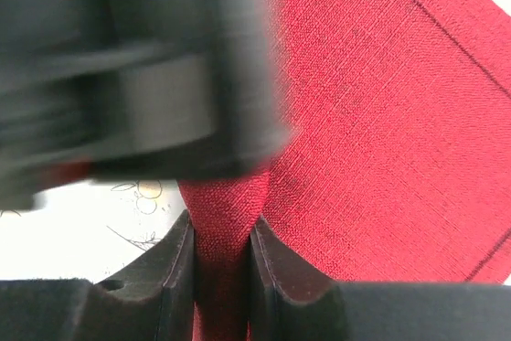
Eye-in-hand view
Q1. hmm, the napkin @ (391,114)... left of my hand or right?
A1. Going by the photo, right.

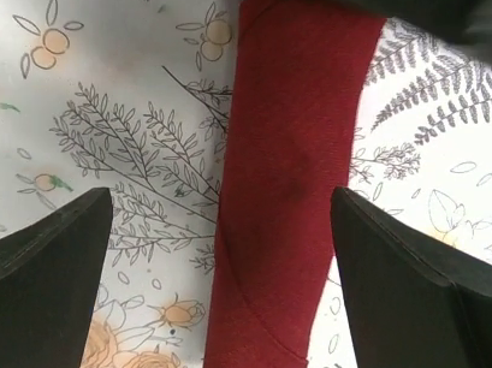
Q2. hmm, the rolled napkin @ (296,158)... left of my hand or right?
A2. Going by the photo, right.

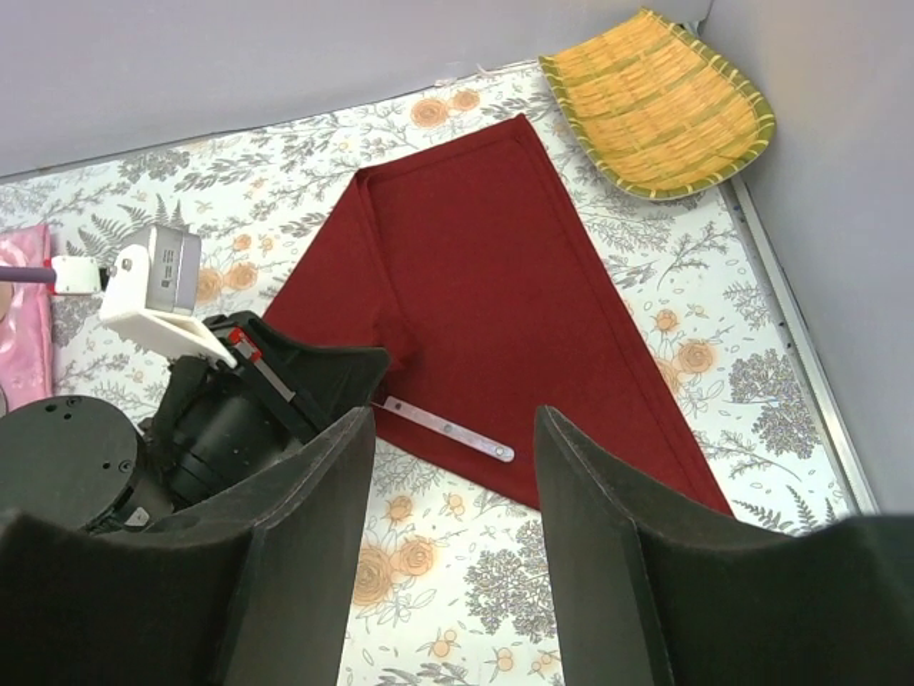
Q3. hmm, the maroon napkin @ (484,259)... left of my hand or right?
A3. Going by the photo, right.

